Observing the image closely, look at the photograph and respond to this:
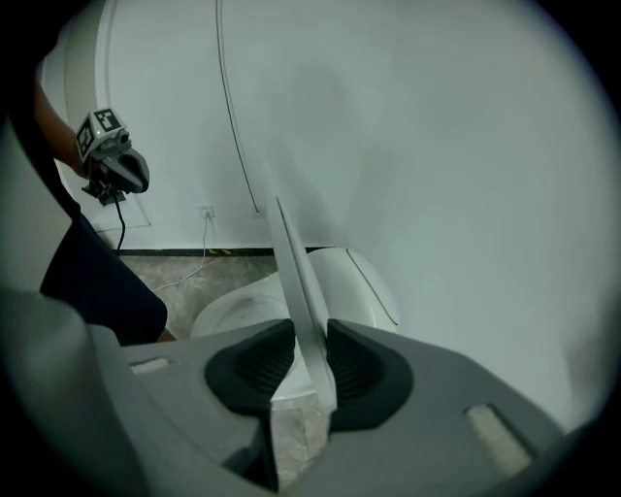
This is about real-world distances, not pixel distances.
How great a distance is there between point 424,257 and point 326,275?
360mm

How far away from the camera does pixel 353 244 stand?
963mm

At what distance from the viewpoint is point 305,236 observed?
1149 millimetres

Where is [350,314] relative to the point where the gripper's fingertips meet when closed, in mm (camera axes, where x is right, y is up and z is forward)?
(122, -137, 284)

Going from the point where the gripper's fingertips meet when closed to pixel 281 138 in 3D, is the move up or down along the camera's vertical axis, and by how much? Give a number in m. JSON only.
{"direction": "up", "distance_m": 0.586}

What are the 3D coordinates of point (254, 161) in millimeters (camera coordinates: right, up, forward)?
(-290, 446, 678)

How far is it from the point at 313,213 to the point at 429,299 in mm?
816

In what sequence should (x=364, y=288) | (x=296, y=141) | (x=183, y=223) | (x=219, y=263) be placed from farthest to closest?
1. (x=219, y=263)
2. (x=183, y=223)
3. (x=296, y=141)
4. (x=364, y=288)

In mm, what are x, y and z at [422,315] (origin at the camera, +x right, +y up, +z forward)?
(408, -251, 431)

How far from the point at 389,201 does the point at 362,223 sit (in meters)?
0.251

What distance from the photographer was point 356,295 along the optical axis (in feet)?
1.248

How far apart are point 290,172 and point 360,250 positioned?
61.6 centimetres

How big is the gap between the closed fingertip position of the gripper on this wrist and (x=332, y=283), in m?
0.372

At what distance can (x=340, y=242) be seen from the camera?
1169mm

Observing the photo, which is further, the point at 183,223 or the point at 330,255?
the point at 183,223

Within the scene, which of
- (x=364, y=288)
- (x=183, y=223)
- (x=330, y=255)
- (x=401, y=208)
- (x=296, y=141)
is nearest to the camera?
(x=364, y=288)

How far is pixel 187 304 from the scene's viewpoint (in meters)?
0.806

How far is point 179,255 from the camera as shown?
3.340ft

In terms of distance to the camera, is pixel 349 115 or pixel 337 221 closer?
pixel 349 115

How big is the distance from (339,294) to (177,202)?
106.2 cm

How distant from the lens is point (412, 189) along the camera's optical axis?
0.485 metres

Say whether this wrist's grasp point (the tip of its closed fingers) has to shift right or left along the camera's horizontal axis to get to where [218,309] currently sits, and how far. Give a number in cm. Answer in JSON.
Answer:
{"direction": "left", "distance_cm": 33.9}

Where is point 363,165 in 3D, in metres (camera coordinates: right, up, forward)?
(0.326, 0.503, 0.810)

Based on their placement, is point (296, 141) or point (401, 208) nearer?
point (401, 208)

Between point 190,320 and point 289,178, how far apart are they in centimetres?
109.4

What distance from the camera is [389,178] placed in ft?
1.985

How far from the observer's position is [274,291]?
52.1 centimetres
